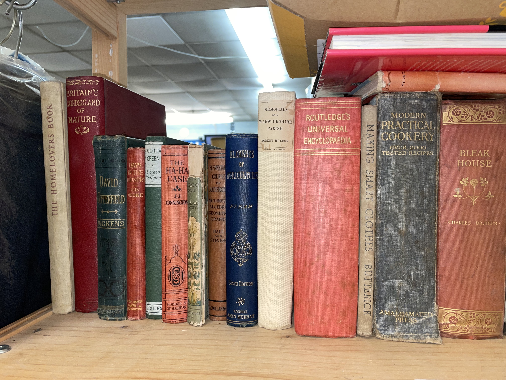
Need the bigger of the dark blue cloth book spine at <242, 229> and the cream book spine at <276, 209>. cream book spine
the cream book spine at <276, 209> how wide
Report lengths in meters. Leave out the unit. 0.030
Would a 0.01 m slot accommodate the orange cloth book at <174, 233> widthwise? Write 1 for yes and 0 for no. 0
Which of these is bigger in the real scene: the grey book spine at <406, 216> or the orange cloth book at <174, 233>? grey book spine
Check whether the width of the grey book spine at <406, 216> is under 0.11 m. Write 1 for yes and 0 for no. 1
Please determine how far apart the cream book spine at <276, 209> and the grey book spine at <406, 216> are. Report lengths in meters. Leave out the unit. 0.116
